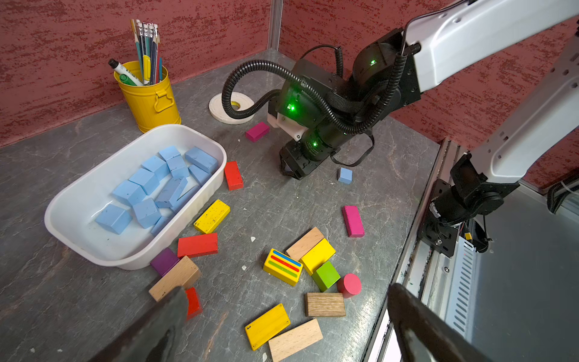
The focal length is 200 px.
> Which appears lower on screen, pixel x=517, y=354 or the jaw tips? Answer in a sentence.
In the picture, pixel x=517, y=354 appears lower than the jaw tips.
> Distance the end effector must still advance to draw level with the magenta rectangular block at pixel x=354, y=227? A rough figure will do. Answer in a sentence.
The along-axis distance from the fingertips to the magenta rectangular block at pixel x=354, y=227 works out to 0.25 meters.
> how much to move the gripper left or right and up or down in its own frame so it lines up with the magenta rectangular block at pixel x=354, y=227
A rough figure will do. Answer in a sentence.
It's 0.13 meters to the right and 0.17 meters down in the gripper's frame.
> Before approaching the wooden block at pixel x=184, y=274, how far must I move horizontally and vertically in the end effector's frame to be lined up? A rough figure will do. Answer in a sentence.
The gripper should go 0.15 meters to the left and 0.16 meters down.
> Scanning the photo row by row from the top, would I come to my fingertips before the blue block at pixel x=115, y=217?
No.
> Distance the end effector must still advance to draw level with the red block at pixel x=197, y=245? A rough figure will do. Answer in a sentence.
The along-axis distance from the fingertips to the red block at pixel x=197, y=245 works out to 0.19 meters.
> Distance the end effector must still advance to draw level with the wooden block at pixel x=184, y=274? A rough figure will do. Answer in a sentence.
The along-axis distance from the fingertips to the wooden block at pixel x=184, y=274 works out to 0.14 meters.
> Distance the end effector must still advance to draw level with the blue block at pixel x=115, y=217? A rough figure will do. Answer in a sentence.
The along-axis distance from the fingertips to the blue block at pixel x=115, y=217 works out to 0.20 meters.
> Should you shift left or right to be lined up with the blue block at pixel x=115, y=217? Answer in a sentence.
The blue block at pixel x=115, y=217 lies to the gripper's left.
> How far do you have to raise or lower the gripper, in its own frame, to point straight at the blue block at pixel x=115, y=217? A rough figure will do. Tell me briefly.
The gripper should go 0.11 meters down.
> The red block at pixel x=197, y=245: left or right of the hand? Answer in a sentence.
In this image, the red block at pixel x=197, y=245 sits on the gripper's left.
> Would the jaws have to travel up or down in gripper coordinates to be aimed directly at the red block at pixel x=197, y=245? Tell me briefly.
Move the gripper down.
